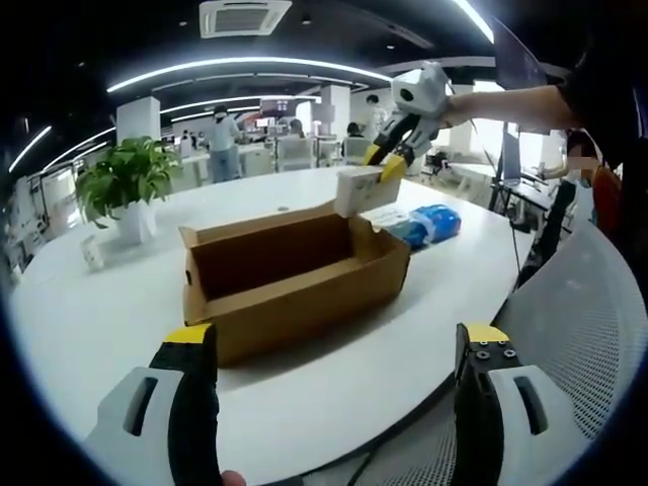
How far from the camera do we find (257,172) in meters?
3.043

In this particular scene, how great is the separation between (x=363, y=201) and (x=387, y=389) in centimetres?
24.6

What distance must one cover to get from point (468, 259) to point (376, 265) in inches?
11.37

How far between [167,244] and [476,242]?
810 millimetres

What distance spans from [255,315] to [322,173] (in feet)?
3.344

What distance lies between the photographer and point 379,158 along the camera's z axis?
0.315 meters

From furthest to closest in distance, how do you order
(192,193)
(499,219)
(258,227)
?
(192,193)
(499,219)
(258,227)

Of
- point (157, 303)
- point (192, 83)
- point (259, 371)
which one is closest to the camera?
point (259, 371)

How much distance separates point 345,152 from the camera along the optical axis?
305.1 cm

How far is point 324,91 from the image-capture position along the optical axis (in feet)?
18.938

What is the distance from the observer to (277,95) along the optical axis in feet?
18.120

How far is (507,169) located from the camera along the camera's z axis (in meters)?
0.696

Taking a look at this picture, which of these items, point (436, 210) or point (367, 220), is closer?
point (367, 220)

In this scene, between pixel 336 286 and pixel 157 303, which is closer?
pixel 336 286

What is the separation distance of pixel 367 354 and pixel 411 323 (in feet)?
0.271

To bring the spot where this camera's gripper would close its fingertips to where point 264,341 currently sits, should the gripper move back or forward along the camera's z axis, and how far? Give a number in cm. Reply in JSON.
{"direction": "forward", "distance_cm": 8.9}

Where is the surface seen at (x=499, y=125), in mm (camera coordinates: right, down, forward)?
(3596, -2380, 3111)

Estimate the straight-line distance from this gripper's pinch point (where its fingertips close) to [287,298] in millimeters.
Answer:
89

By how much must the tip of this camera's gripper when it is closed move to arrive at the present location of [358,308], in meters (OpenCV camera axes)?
(0.038, 0.047, 0.152)

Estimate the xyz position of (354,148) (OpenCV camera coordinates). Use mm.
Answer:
(327, -1296, 3008)

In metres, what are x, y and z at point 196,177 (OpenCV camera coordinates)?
(-2.038, -0.866, 2.676)

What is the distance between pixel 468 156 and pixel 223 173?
470.0 cm

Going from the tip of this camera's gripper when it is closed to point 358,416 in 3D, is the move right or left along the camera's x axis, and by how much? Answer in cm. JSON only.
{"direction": "right", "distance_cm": 2.9}

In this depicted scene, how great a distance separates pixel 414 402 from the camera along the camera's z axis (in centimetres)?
16.5

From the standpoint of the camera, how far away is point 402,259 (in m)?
0.282

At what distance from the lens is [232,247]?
0.302 meters

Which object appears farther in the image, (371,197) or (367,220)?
(367,220)
